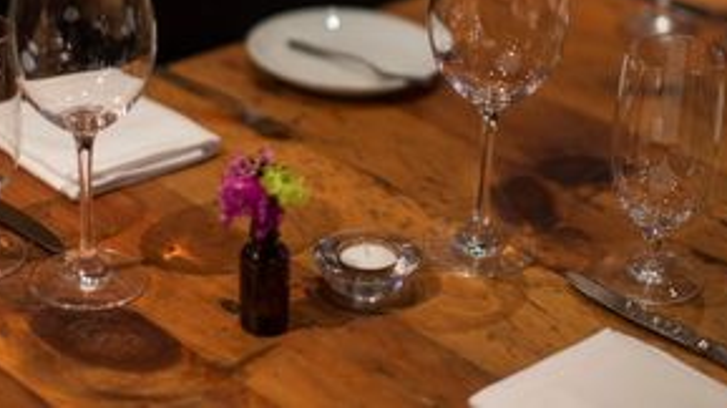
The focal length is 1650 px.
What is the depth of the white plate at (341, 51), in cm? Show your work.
Opposite edges: (245, 46), (433, 56)
Actual span ≈ 20.1 cm
Apparent span = √((433 - 245)² + (56 - 46)²) = 188 px
Depth = focal length · actual span / apparent span = 1650 · 20.1 / 188 = 176.4 cm
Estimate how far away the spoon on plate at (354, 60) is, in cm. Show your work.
Opposite edges: (286, 45), (431, 82)
Actual span ≈ 15.7 cm
Apparent span = √((431 - 286)² + (82 - 45)²) = 150 px
Depth = focal length · actual span / apparent span = 1650 · 15.7 / 150 = 172.7 cm
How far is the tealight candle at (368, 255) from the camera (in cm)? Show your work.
Opposite edges: (337, 255), (398, 255)
Actual span ≈ 4.8 cm
Apparent span = 398 - 337 = 61 px
Depth = focal length · actual span / apparent span = 1650 · 4.8 / 61 = 129.8 cm
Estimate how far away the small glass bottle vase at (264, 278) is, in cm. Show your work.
Opposite edges: (266, 234), (266, 337)
Actual span ≈ 7.6 cm
Apparent span = 337 - 234 = 103 px
Depth = focal length · actual span / apparent span = 1650 · 7.6 / 103 = 121.7 cm
